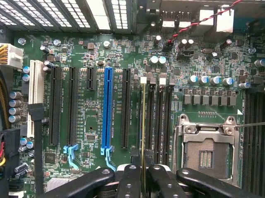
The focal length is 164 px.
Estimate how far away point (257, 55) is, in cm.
19.2
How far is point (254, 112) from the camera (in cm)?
19.0
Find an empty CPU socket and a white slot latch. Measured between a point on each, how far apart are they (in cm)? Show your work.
Empty CPU socket: at (206, 153), depth ≈ 18.8 cm
White slot latch: at (143, 80), depth ≈ 17.2 cm
Offset across the image ≈ 11.1 cm
Depth offset = 18.8 - 17.2 = 1.6 cm
Distance = √(offset across the image² + depth offset²) = √(11.1² + 1.6²) = 11.2 cm
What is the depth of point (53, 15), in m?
0.155
